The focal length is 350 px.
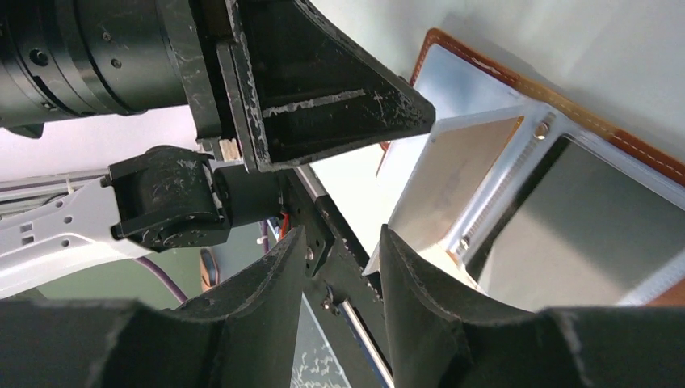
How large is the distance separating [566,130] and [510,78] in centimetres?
3.8

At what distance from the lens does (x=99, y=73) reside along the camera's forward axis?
0.433 feet

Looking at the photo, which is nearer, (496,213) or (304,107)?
(304,107)

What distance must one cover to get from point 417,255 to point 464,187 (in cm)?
6.8

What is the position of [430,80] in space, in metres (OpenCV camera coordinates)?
(0.047, -0.064, 0.195)

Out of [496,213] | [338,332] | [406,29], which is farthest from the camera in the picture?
[338,332]

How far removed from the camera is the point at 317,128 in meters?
0.149

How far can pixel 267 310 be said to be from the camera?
7.4 centimetres

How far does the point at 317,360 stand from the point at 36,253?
0.927ft

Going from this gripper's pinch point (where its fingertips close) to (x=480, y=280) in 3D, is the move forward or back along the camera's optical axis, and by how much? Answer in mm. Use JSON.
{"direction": "forward", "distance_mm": 32}

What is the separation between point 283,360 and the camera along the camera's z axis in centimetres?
9.3

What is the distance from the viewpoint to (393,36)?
0.694ft

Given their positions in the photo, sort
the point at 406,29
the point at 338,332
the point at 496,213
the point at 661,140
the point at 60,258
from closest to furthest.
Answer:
the point at 661,140, the point at 496,213, the point at 406,29, the point at 60,258, the point at 338,332

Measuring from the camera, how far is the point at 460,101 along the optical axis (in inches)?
7.14

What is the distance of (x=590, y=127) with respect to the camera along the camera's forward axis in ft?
0.434

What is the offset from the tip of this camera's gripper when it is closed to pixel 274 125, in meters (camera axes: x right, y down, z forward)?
(-0.028, -0.045, -0.005)

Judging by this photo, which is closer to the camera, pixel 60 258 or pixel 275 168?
pixel 275 168

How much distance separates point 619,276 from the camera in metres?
0.127

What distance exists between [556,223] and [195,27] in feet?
0.512

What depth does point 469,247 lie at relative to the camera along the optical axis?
182 millimetres

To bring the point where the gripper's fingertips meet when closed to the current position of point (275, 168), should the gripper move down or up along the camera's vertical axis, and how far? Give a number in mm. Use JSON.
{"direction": "up", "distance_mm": 27}

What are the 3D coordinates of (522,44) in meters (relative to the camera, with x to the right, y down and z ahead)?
(0.077, -0.065, 0.150)

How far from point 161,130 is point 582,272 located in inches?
25.34

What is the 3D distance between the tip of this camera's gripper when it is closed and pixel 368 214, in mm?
121

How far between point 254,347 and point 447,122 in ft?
0.315

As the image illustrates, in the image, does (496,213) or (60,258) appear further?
(60,258)

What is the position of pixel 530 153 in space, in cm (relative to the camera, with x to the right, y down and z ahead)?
(7.8, -1.7, 14.6)
